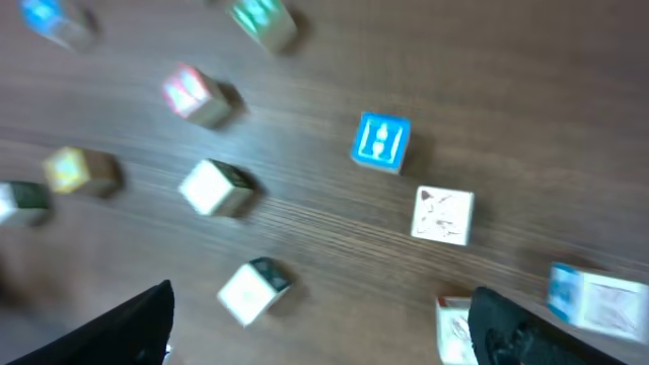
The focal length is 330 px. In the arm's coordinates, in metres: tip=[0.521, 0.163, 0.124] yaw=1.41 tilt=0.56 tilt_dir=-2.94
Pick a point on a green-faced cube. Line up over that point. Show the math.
Green-faced cube: at (23, 196)
Spot straight below the gripper: (364, 250)
Error right in the picture ≈ -0.303 m
Error up in the picture ≈ 0.038 m
Picture right, in the arm's axes = (cos(yaw), sin(yaw)) = (cos(1.41), sin(1.41)) = (0.160, 0.987)
Picture up, in the arm's axes = (-sin(yaw), cos(yaw)) = (-0.987, 0.160)
Move = error right × picture right + error up × picture up = -0.303 × (0.160, 0.987) + 0.038 × (-0.987, 0.160) = (-0.086, -0.293) m
New position = tip + move = (0.521, 0.163) + (-0.086, -0.293) = (0.435, -0.130) m
Distance to move = √((-0.086)² + (-0.293)²) = 0.305 m
Already lined up (within 0.02 m)? 0.305 ≥ 0.02, so no
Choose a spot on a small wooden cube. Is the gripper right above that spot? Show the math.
Small wooden cube: at (197, 100)
Spot straight below the gripper: (364, 250)
Error right in the picture ≈ -0.118 m
Error up in the picture ≈ 0.105 m
Picture right, in the arm's axes = (cos(yaw), sin(yaw)) = (cos(1.41), sin(1.41)) = (0.160, 0.987)
Picture up, in the arm's axes = (-sin(yaw), cos(yaw)) = (-0.987, 0.160)
Move = error right × picture right + error up × picture up = -0.118 × (0.160, 0.987) + 0.105 × (-0.987, 0.160) = (-0.123, -0.100) m
New position = tip + move = (0.521, 0.163) + (-0.123, -0.100) = (0.398, 0.063) m
Distance to move = √((-0.123)² + (-0.100)²) = 0.159 m
Lined up (within 0.02 m)? 0.159 ≥ 0.02, so no
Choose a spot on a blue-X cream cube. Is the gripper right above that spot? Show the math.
Blue-X cream cube: at (381, 140)
Spot straight below the gripper: (364, 250)
Error right in the picture ≈ 0.013 m
Error up in the picture ≈ 0.070 m
Picture right, in the arm's axes = (cos(yaw), sin(yaw)) = (cos(1.41), sin(1.41)) = (0.160, 0.987)
Picture up, in the arm's axes = (-sin(yaw), cos(yaw)) = (-0.987, 0.160)
Move = error right × picture right + error up × picture up = 0.013 × (0.160, 0.987) + 0.070 × (-0.987, 0.160) = (-0.067, 0.024) m
New position = tip + move = (0.521, 0.163) + (-0.067, 0.024) = (0.454, 0.187) m
Distance to move = √((-0.067)² + 0.024²) = 0.071 m
Lined up (within 0.02 m)? 0.071 ≥ 0.02, so no
